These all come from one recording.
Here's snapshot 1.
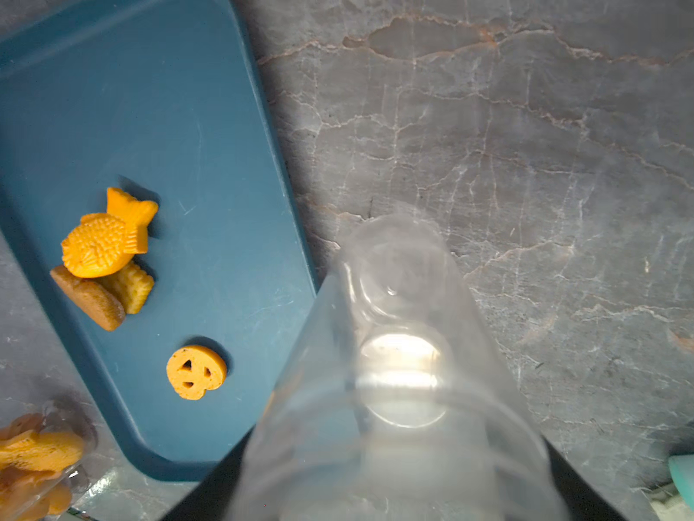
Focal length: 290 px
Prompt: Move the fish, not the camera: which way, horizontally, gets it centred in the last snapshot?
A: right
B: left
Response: A: right

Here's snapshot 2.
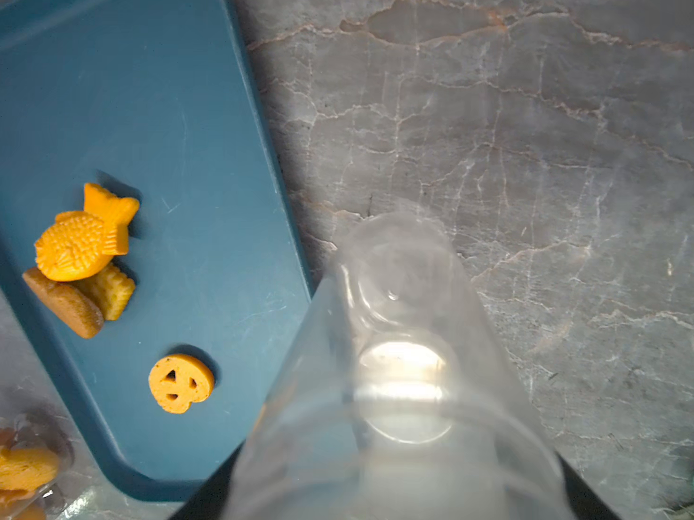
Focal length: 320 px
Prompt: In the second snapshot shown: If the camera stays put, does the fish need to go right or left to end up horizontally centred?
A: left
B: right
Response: B: right

